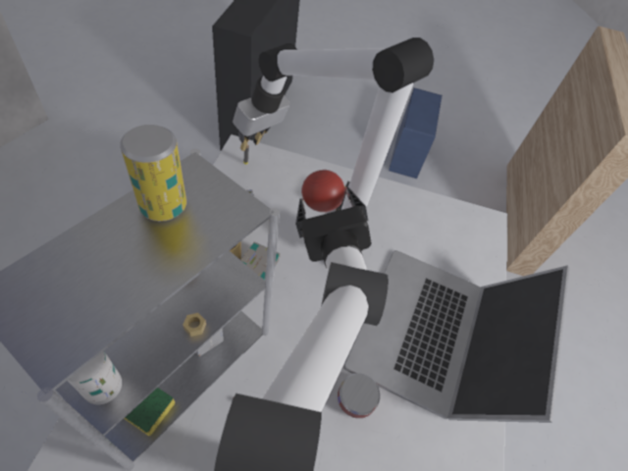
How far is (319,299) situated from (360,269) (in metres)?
0.462

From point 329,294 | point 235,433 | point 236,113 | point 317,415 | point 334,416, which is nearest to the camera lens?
point 235,433

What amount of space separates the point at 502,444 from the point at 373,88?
88.28 inches

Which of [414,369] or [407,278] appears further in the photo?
[407,278]

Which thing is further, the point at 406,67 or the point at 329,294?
the point at 406,67

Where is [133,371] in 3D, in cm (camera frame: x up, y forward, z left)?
(-21.5, 70.4, 28.5)

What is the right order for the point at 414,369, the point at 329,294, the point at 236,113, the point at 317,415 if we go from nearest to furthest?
the point at 317,415
the point at 329,294
the point at 414,369
the point at 236,113

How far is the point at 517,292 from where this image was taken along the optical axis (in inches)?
40.11

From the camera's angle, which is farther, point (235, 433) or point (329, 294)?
point (329, 294)

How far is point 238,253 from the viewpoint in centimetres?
106.3

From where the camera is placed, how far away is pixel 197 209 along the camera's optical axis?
643 millimetres

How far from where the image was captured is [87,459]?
0.814 meters

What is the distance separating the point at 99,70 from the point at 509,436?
2687 mm

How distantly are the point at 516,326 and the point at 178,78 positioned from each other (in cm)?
229.3

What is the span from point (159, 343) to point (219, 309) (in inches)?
4.41

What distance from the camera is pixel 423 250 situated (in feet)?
3.910

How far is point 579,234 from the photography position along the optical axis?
221.3 centimetres

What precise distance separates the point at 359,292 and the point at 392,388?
44.9 cm

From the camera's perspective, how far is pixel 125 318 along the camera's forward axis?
53.3cm

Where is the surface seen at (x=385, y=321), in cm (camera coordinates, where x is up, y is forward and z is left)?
(-20.0, 104.0, -16.6)

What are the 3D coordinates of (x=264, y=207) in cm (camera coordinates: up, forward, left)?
(4.1, 66.0, 7.3)

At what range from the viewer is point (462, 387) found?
0.950m

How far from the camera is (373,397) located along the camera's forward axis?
90.8cm
